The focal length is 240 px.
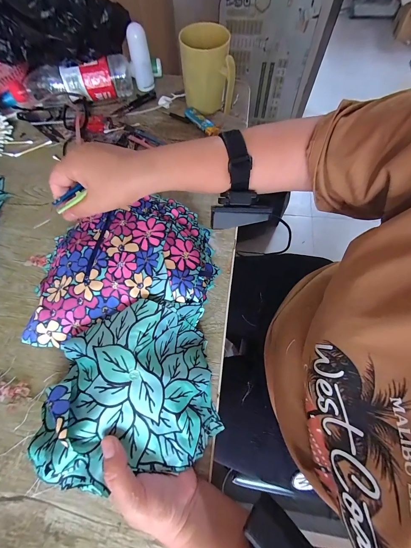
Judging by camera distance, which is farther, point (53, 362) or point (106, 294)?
point (53, 362)

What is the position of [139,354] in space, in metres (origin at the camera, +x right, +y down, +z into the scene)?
(-0.065, 0.080, 0.234)

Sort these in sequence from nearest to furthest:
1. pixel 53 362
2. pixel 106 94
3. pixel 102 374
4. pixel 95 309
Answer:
pixel 102 374
pixel 95 309
pixel 53 362
pixel 106 94

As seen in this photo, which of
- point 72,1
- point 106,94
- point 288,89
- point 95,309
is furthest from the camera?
point 288,89

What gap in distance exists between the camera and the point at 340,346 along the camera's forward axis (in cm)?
20.6

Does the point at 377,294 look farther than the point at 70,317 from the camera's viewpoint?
No

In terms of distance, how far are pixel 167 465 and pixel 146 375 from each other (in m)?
0.090

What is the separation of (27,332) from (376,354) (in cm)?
35.3

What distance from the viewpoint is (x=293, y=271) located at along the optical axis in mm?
531

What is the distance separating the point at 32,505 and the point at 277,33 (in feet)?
5.247

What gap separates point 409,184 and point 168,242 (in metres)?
0.221

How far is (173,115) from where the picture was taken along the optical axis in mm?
482

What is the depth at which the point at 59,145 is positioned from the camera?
0.454m

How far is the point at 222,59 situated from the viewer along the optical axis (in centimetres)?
40.4

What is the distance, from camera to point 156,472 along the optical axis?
22.1 cm

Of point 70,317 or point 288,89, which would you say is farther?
point 288,89

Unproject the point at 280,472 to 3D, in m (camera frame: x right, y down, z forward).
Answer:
(0.118, 0.314, 0.377)

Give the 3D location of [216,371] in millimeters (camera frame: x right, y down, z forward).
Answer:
(14, 124, 302)

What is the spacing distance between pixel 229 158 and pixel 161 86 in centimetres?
42.5

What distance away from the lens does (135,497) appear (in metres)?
0.192

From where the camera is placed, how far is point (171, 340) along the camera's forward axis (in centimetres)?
26.9

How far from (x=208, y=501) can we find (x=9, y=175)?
560mm

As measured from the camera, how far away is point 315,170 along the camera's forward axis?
25.5 centimetres
